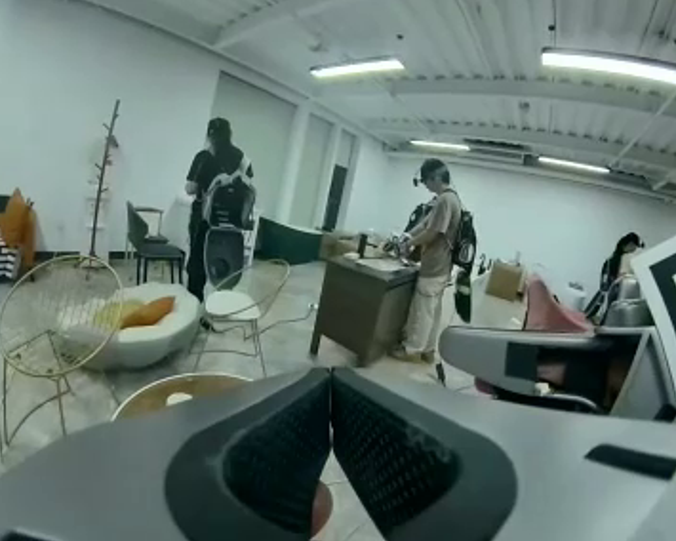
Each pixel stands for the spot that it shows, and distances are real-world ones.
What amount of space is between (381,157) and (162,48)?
13.807 ft

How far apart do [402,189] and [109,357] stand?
5234 mm

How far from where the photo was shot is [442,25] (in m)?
1.919

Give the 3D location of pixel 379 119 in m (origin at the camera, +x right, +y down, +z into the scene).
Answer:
(0.815, -2.843, 4.945)

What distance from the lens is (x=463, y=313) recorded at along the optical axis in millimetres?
2140

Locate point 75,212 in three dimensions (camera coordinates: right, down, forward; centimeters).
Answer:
(-267.3, -51.0, 225.7)

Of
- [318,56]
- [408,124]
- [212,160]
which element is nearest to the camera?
[212,160]

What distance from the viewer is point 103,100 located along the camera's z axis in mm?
2076

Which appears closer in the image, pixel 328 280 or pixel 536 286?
pixel 328 280

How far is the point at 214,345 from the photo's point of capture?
1911mm

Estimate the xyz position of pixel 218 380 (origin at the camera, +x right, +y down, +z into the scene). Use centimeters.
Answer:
(-43.9, 41.6, 100.7)

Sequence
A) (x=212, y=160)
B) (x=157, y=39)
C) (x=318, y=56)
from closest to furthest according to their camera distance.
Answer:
1. (x=212, y=160)
2. (x=157, y=39)
3. (x=318, y=56)

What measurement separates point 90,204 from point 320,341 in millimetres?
2538

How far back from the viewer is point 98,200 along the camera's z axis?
2.155 meters

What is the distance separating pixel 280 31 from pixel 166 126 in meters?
1.690

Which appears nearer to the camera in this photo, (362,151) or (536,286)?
(536,286)

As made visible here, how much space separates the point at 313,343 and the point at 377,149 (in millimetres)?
4433

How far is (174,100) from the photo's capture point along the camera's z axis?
2666mm

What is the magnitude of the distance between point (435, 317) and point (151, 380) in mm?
1938

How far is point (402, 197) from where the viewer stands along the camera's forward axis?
5412 mm

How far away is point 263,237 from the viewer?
4119 mm

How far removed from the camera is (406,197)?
5374 mm

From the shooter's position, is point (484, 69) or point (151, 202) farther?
point (151, 202)
